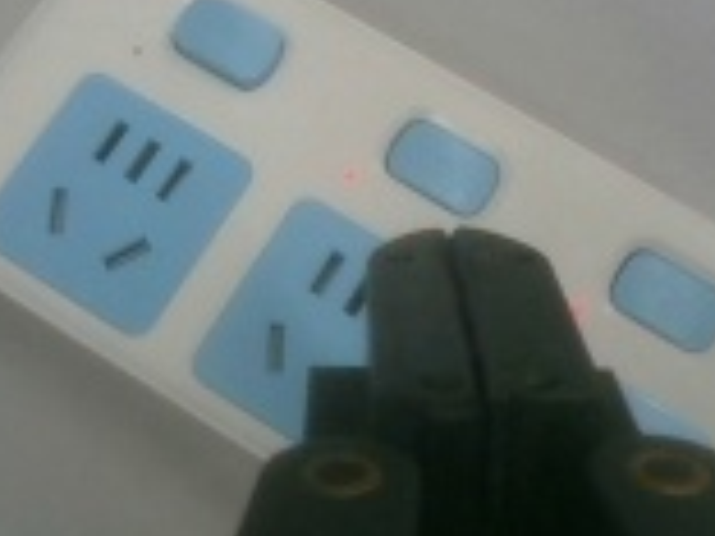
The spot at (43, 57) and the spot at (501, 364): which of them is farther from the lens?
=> the spot at (43, 57)
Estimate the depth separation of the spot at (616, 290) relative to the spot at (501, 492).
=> 7.8 cm
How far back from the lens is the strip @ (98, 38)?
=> 16.7 cm
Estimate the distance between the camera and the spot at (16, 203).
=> 16.0 cm
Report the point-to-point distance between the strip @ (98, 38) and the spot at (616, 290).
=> 9.5 cm
